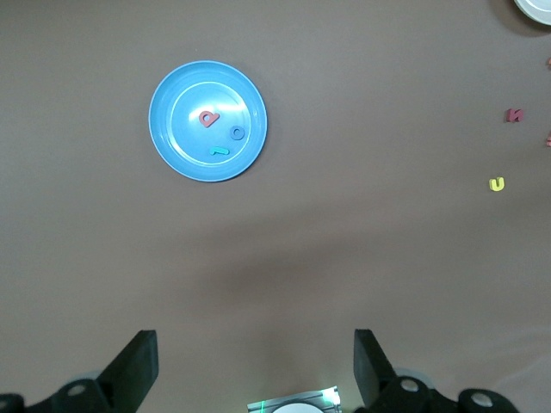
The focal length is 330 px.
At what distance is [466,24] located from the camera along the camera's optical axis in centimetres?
56.8

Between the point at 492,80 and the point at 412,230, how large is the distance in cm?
30.1

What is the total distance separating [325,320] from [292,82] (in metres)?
0.457

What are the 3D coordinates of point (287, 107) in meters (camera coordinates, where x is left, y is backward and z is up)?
(-0.017, -0.583, 0.179)

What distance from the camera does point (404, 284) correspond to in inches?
25.92

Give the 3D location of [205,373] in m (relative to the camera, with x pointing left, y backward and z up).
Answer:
(0.149, -0.680, -0.335)

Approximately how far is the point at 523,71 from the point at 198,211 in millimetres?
634

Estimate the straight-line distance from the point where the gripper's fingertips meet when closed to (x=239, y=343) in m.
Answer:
0.549

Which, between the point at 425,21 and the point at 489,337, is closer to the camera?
the point at 425,21

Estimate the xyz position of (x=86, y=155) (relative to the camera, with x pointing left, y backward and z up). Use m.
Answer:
(0.338, -0.584, 0.097)

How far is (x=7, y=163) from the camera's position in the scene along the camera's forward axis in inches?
22.86

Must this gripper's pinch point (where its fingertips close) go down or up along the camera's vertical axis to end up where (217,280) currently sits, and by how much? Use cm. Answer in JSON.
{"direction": "down", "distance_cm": 7.3}

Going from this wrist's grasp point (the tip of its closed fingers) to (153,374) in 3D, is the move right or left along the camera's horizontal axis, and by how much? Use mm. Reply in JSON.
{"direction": "left", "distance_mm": 44}

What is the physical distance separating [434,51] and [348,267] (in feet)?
1.365

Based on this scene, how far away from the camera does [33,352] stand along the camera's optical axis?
25.75 inches

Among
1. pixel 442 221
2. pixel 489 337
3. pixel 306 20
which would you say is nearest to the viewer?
pixel 306 20

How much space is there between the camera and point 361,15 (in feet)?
1.829

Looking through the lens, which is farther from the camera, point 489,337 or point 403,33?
point 489,337

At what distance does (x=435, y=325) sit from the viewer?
0.679 metres

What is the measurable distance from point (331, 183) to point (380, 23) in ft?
0.930

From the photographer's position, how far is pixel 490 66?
0.584m

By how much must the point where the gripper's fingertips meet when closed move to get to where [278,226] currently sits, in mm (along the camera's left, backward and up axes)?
(-11, -460, 32)

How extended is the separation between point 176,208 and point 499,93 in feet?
2.035

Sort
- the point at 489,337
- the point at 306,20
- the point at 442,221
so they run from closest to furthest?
the point at 306,20
the point at 442,221
the point at 489,337

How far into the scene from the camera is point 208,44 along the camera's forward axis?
557 mm

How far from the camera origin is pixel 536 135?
2.005 ft

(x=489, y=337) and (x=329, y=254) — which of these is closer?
(x=329, y=254)
